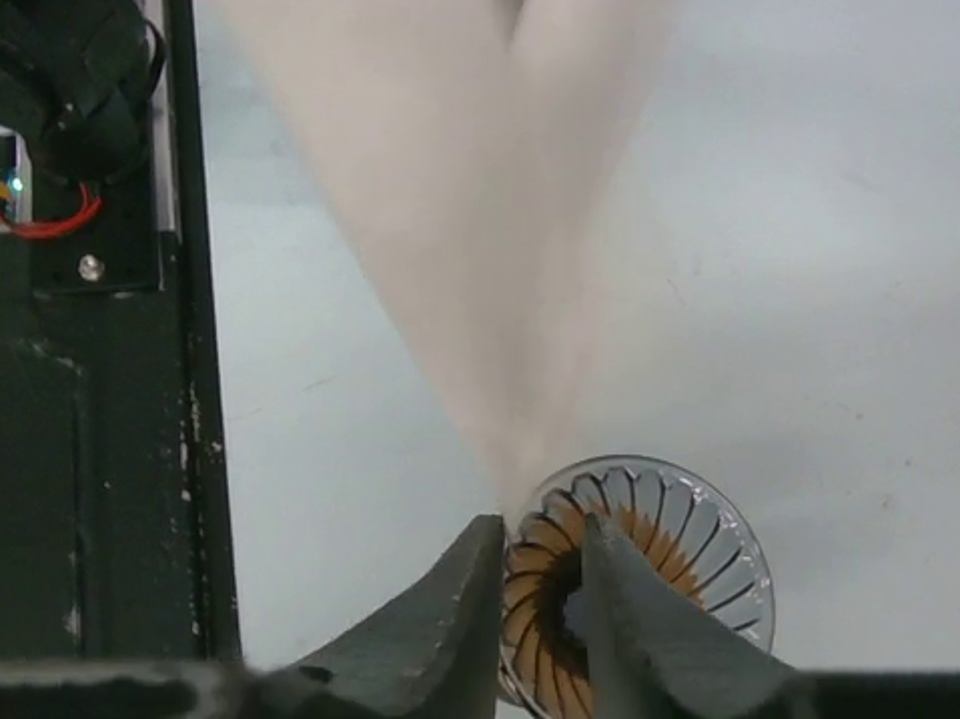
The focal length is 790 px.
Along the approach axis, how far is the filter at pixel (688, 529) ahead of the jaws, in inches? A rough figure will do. 4 in along the approach axis.
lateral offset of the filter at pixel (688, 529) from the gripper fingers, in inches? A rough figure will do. That's 2 in to the right.
